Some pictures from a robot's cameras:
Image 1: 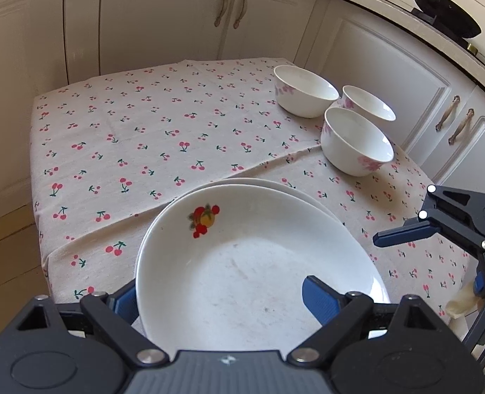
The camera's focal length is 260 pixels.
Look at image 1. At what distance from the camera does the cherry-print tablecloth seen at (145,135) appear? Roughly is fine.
29 cm

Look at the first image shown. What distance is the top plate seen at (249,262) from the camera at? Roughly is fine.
17 cm

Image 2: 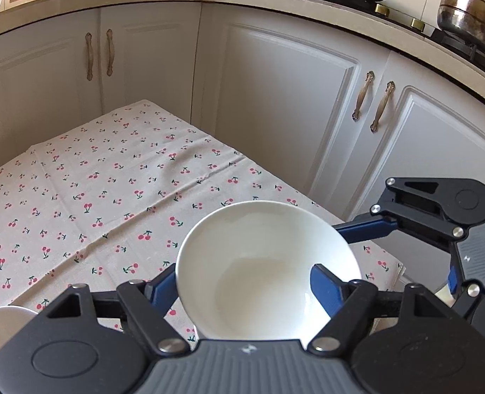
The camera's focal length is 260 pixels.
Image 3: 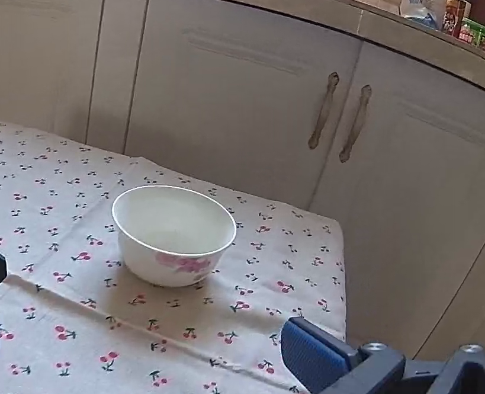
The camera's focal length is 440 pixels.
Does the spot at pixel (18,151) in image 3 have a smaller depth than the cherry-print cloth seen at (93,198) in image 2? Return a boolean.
false

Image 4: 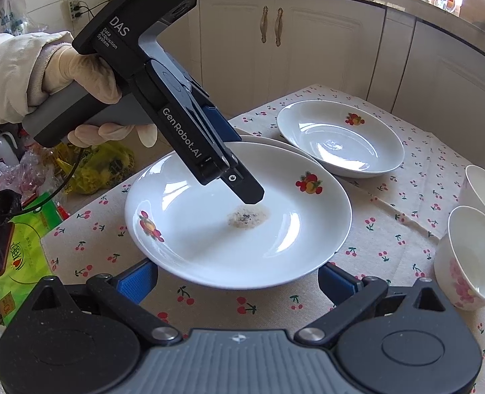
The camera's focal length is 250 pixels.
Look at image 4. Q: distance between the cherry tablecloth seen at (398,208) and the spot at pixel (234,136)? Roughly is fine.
21 cm

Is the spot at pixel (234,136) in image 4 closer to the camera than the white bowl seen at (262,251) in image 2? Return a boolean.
false

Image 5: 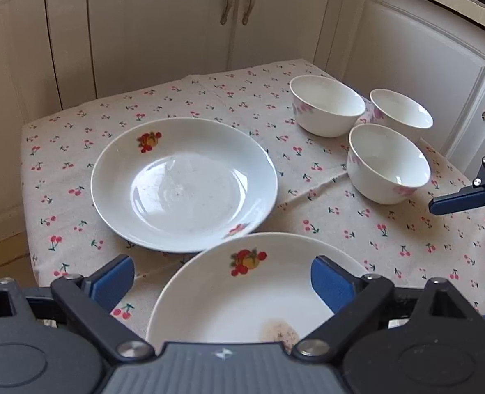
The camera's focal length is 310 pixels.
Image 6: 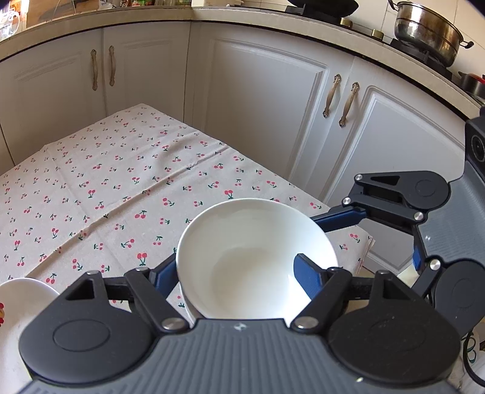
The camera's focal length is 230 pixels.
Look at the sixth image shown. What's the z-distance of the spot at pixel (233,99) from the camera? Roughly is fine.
79 cm

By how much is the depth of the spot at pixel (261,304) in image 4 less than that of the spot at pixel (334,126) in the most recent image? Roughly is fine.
43 cm

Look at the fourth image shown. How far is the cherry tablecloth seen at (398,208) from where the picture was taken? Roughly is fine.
25 cm

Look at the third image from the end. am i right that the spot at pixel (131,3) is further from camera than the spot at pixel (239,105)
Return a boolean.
false

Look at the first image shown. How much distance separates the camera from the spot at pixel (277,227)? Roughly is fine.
18 cm

